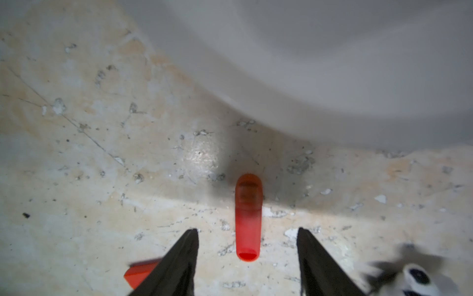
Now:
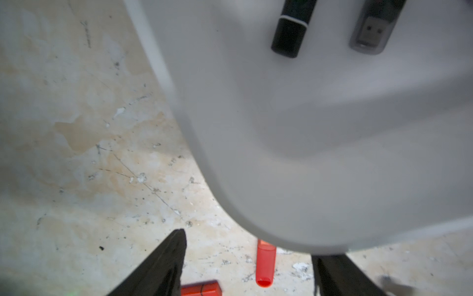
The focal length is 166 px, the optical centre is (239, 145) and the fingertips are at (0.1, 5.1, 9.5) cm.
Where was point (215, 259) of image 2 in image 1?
[181, 226]
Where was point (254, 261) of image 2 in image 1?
[232, 228]
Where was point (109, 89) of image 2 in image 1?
out of view
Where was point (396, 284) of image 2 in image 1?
[421, 254]
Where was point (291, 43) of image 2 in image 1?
out of view
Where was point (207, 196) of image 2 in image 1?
[159, 134]
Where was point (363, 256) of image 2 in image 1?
[382, 218]
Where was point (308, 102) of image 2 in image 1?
out of view
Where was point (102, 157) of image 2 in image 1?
out of view
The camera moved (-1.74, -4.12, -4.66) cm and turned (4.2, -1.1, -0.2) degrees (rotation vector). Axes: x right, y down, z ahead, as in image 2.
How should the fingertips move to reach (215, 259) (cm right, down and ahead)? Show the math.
Match in image 1: (181, 226)
Lens distortion: small
With the camera's turn undone = (181, 226) rotated by (-4.2, 1.1, 0.2) degrees = (182, 241)
Disparity in x = 182 - 215 = -33 px
Pixels from centre = 182 - 239 = -57 px
Depth = (focal length * move right - pixels from centre * move ahead) / disparity = (166 * (-1.74) - (-57) * (-4.66)) / (-33) = (-288.84 - 265.62) / (-33) = -554.46 / (-33) = 16.8 cm
Right of the camera ≈ -2.4 cm
Down from the camera ≈ 10.7 cm
Offset = (right, down, depth) - fingertips = (-2.4, 10.7, 16.8) - (0.1, 5.1, 9.5) = (-2.5, 5.6, 7.3) cm
Is that point where the fingertips would close? no
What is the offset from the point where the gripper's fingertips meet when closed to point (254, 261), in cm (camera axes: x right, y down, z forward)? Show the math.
Match in image 1: (232, 228)
Lens distortion: small
With the camera's turn undone = (232, 228) rotated by (-4.2, 1.1, 0.2) degrees = (235, 244)
Disparity in x = 235 - 254 = -19 px
Pixels from centre = 235 - 239 = -4 px
Depth = (focal length * move right - pixels from centre * move ahead) / disparity = (166 * (-1.74) - (-4) * (-4.66)) / (-19) = (-288.84 - 18.64) / (-19) = -307.48 / (-19) = 16.2 cm
Right of the camera ≈ 1.4 cm
Down from the camera ≈ 10.5 cm
Offset = (right, down, depth) - fingertips = (1.4, 10.5, 16.2) - (0.1, 5.1, 9.5) = (1.3, 5.4, 6.7) cm
Is that point where the fingertips would close? no
